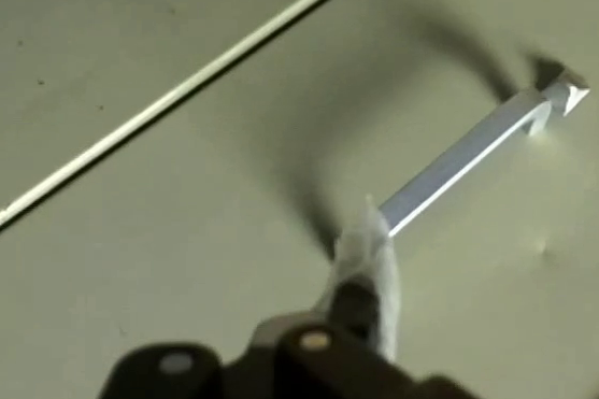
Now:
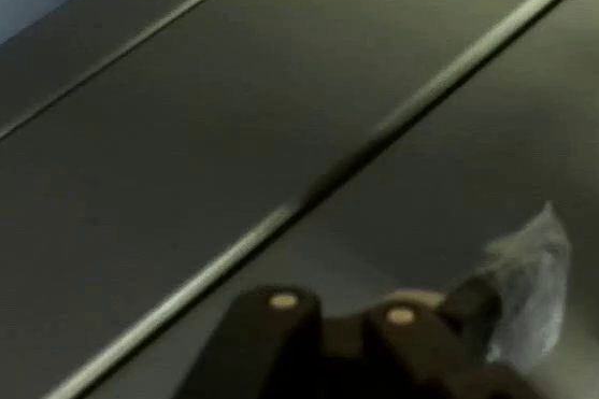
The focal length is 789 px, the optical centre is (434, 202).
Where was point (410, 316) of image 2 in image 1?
on the gripper
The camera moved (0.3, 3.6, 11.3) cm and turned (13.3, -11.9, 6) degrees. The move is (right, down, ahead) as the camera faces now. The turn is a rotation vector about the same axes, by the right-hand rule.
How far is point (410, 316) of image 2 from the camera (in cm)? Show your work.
Match in image 1: it moves with the camera, so can't triangulate
Depth by eye: about 11.8 cm
